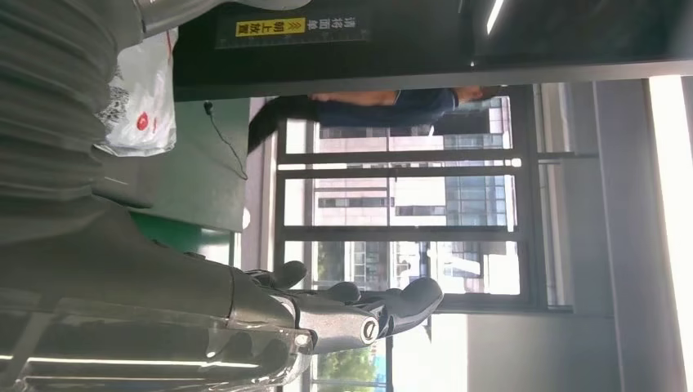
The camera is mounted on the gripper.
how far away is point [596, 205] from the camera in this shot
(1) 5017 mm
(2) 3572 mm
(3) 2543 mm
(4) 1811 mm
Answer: (3)
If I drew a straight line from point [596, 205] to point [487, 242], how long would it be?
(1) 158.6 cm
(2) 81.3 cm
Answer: (2)
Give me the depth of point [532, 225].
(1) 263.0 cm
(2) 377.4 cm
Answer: (1)
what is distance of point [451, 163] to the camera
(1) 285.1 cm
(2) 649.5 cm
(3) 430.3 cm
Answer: (1)
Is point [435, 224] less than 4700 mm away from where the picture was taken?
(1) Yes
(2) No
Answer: (1)
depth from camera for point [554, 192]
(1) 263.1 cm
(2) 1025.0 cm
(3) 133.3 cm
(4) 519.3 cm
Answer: (1)
